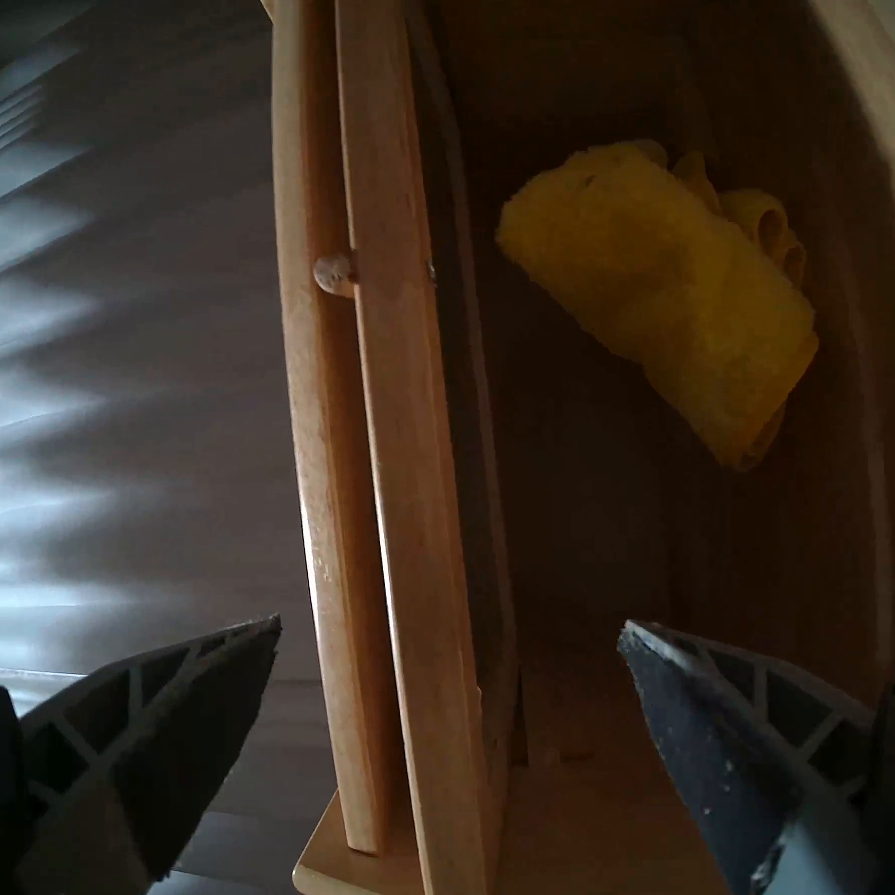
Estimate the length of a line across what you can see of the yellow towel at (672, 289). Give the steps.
Real size ≈ 7.8 cm
Endpoints: (612, 351), (735, 224)
Size in the image = sqrt((735 - 612)^2 + (351 - 224)^2) = 177 px
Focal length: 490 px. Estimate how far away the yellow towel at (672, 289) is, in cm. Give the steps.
Distance = focal length * real size / size in the image = 490 * 7.8 / 177 = 21.6 cm
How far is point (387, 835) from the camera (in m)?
0.162
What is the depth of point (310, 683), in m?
1.027
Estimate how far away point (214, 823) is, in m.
1.103
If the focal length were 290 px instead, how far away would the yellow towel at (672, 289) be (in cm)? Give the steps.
Distance = focal length * real size / size in the image = 290 * 7.8 / 177 = 12.8 cm
